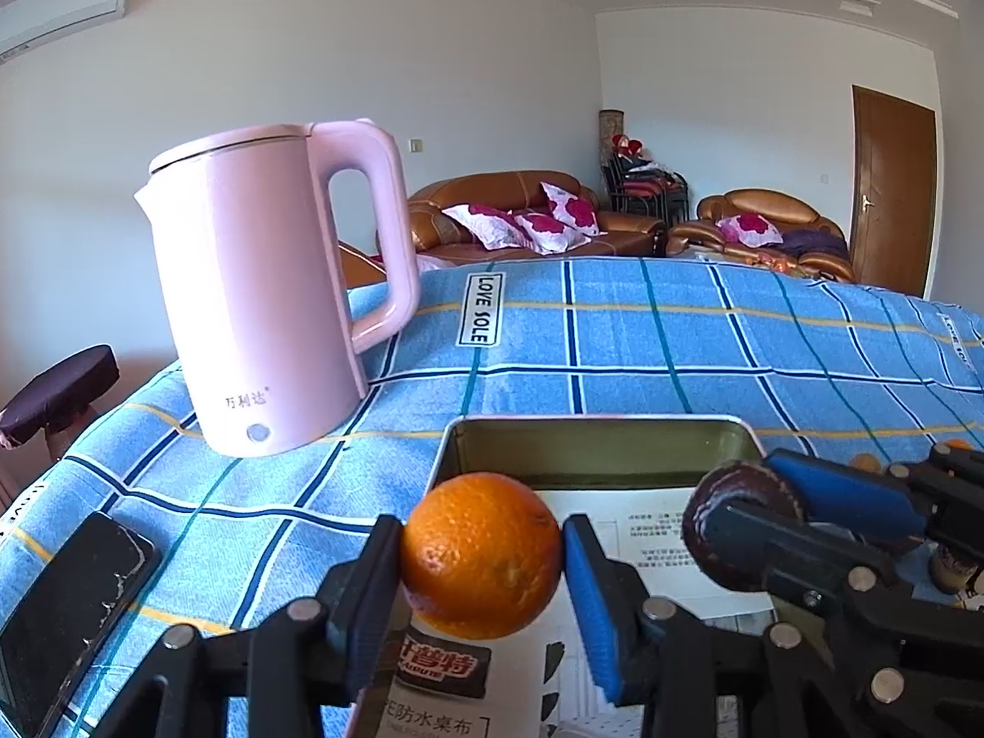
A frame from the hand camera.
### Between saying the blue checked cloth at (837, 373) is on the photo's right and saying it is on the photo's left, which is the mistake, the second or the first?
the second

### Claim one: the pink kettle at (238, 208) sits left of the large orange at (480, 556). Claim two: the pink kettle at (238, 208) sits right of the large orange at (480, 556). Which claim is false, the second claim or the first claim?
the second claim

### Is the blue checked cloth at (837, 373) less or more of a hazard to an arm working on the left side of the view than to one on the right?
less

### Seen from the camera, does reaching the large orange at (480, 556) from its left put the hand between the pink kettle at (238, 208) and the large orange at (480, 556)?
yes

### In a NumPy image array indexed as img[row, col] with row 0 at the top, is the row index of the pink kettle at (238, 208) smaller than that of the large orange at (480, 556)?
yes

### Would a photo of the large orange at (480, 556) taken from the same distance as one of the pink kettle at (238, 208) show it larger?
no

